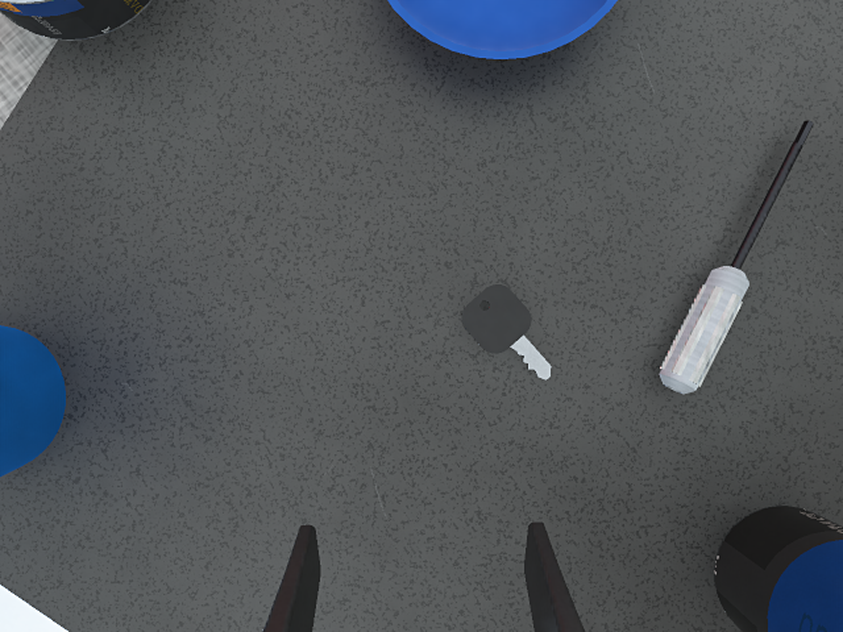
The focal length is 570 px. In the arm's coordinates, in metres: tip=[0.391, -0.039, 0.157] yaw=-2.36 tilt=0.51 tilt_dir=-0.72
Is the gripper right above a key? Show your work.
Key: at (503, 327)
Where the gripper would land: (430, 454)
Gap right in the image ≈ 0.030 m
Gap up in the image ≈ 0.051 m
Image right, in the arm's axes = (cos(yaw), sin(yaw)) = (cos(-2.36), sin(-2.36)) = (-0.710, -0.704)
Image up, in the arm's axes = (-sin(yaw), cos(yaw)) = (0.704, -0.710)
Move = gap right · image right + gap up · image up = 0.030 · (-0.710, -0.704) + 0.051 · (0.704, -0.710) = (0.015, -0.057) m
Target = tip + move = (0.391, -0.039) + (0.015, -0.057) = (0.406, -0.096) m
Distance to move = √(0.015² + (-0.057)²) = 0.059 m
Lined up (within 0.02 m)? 0.059 ≥ 0.02, so no
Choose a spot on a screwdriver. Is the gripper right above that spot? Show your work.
Screwdriver: at (719, 298)
Where the gripper would land: (430, 454)
Gap right in the image ≈ 0.109 m
Gap up in the image ≈ 0.061 m
Image right, in the arm's axes = (cos(yaw), sin(yaw)) = (cos(-2.36), sin(-2.36)) = (-0.710, -0.704)
Image up, in the arm's axes = (-sin(yaw), cos(yaw)) = (0.704, -0.710)
Move = gap right · image right + gap up · image up = 0.109 · (-0.710, -0.704) + 0.061 · (0.704, -0.710) = (-0.034, -0.120) m
Target = tip + move = (0.391, -0.039) + (-0.034, -0.120) = (0.357, -0.159) m
Distance to move = √((-0.034)² + (-0.120)²) = 0.125 m
Lined up (within 0.02 m)? 0.125 ≥ 0.02, so no
